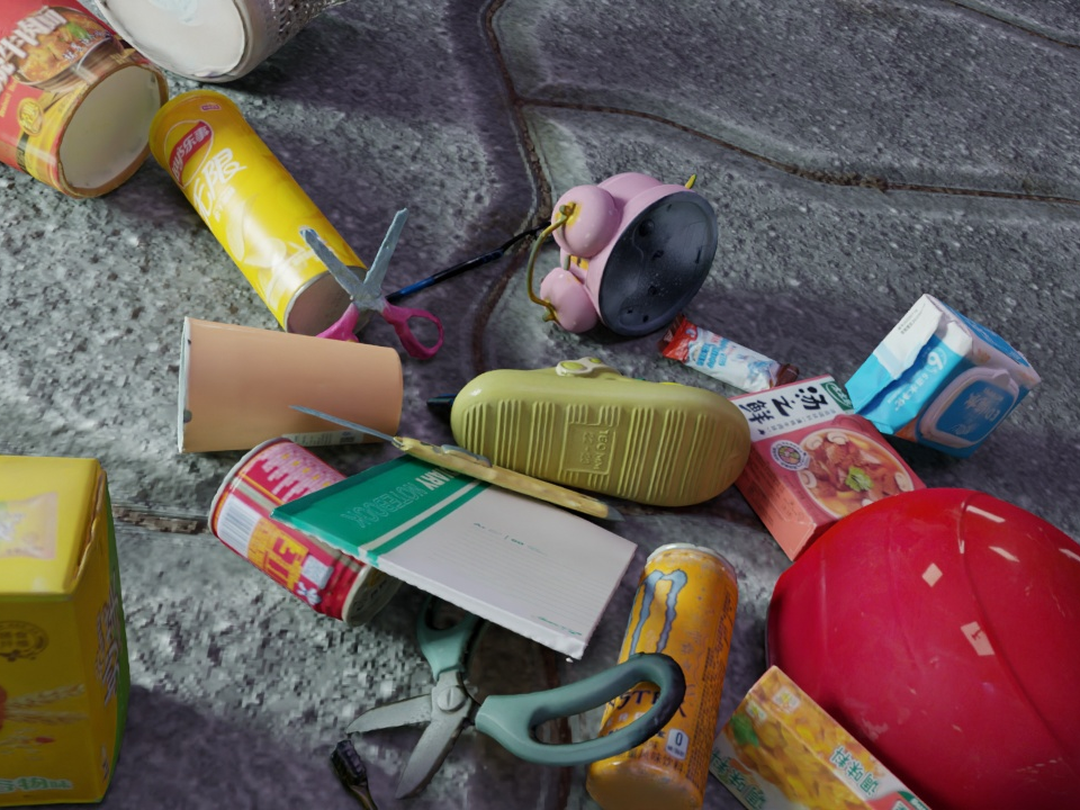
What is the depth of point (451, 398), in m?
0.688
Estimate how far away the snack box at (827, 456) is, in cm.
71.0
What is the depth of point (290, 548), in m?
0.519
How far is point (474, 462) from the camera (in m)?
0.602
